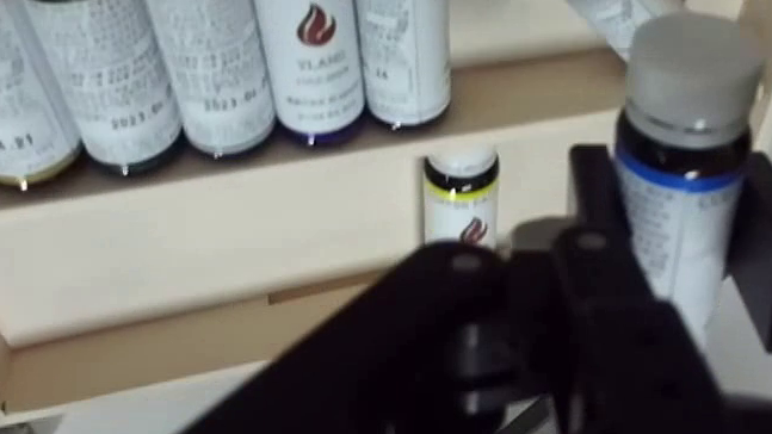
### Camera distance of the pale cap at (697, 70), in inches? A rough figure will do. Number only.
6

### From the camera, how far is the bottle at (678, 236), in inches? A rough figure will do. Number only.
6

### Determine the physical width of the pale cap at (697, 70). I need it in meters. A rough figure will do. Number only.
0.02

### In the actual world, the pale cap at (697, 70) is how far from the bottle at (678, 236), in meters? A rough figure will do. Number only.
0.03

